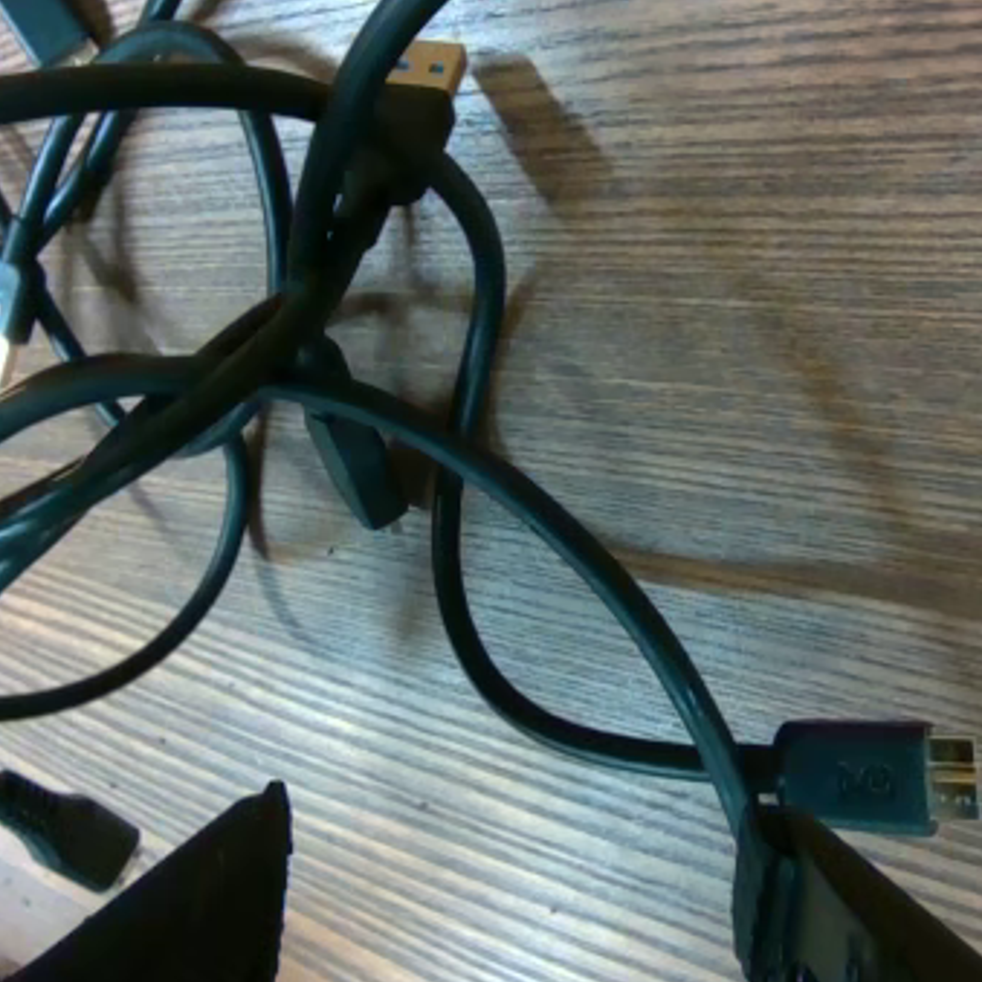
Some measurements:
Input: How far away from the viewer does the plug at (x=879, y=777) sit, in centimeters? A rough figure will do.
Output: ~12 centimeters
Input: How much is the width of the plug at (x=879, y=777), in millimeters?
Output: ~14 millimeters
